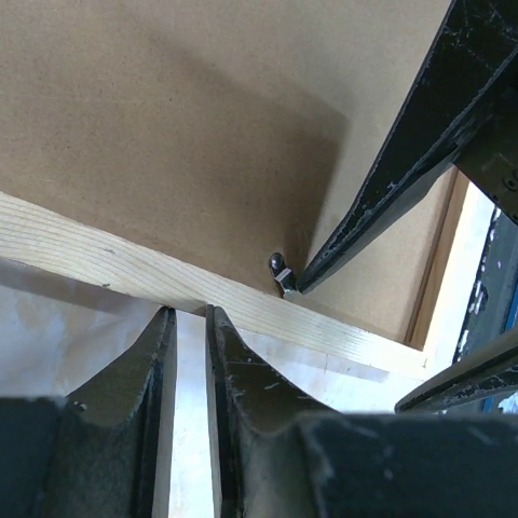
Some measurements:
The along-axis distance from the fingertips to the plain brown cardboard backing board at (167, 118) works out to 5 centimetres.
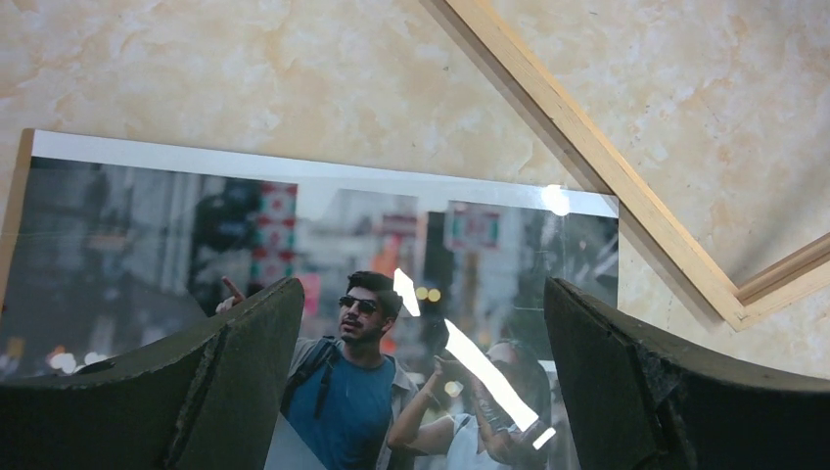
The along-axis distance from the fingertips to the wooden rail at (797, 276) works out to 9 centimetres.
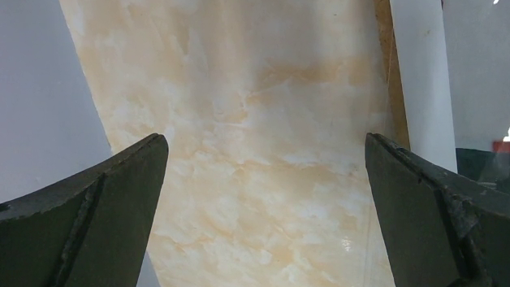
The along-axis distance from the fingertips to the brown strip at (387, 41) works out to 2 centimetres.
